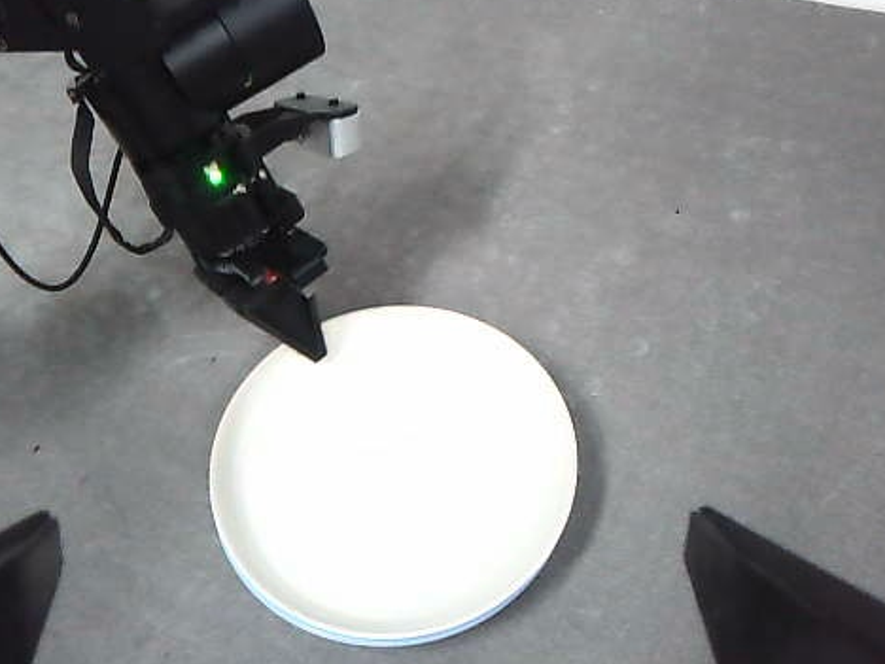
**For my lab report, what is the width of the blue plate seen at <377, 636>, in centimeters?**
20.7

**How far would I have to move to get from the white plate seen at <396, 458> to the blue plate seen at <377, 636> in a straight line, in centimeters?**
11.0

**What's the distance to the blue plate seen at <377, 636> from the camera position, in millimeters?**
425

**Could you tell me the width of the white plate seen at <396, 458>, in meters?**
0.207

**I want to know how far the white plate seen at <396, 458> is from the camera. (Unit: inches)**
19.8

